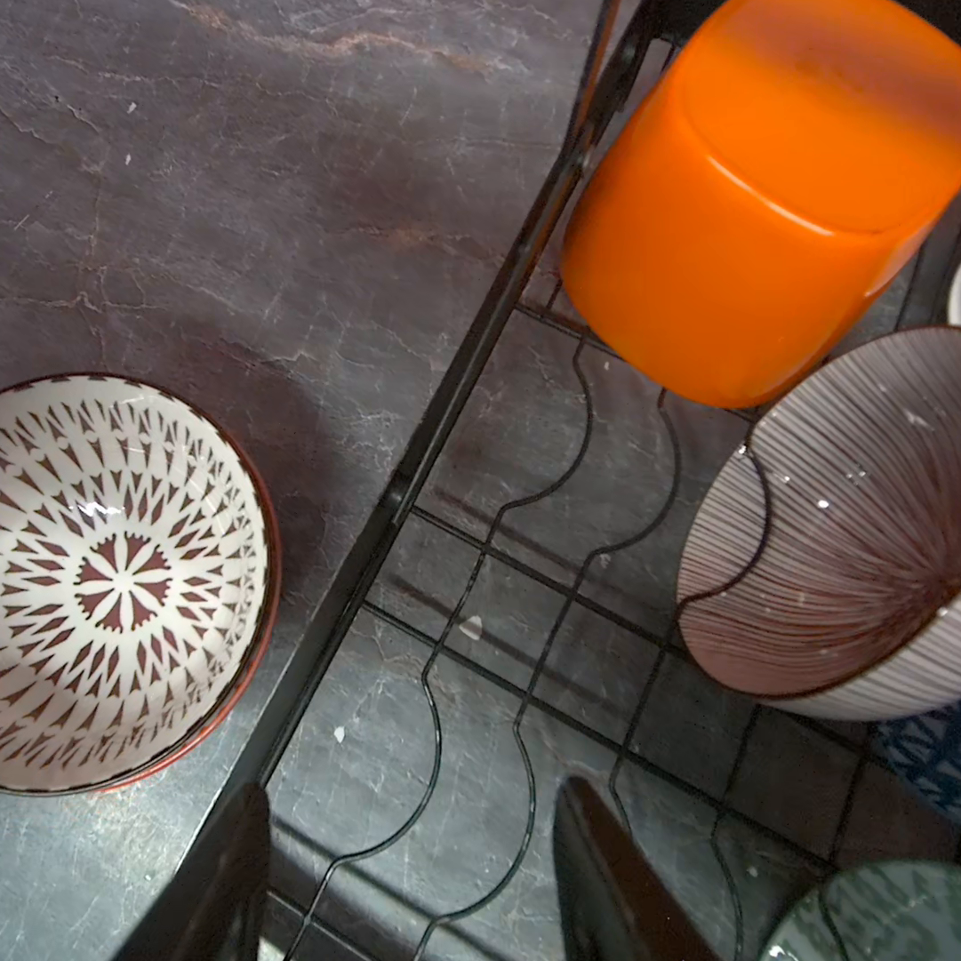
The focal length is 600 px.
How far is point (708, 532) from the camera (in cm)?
22.7
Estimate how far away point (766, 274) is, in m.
0.17
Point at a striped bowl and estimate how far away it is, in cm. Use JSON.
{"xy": [873, 521], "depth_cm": 20.3}
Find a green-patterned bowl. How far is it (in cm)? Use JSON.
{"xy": [928, 956], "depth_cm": 18.2}
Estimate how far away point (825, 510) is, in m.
0.21
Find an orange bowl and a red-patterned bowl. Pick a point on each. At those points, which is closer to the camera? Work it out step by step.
Orange bowl: at (771, 179), depth ≈ 16.4 cm
Red-patterned bowl: at (77, 586), depth ≈ 21.2 cm
Compare the depths: 16.4 < 21.2
Closer to the camera: orange bowl
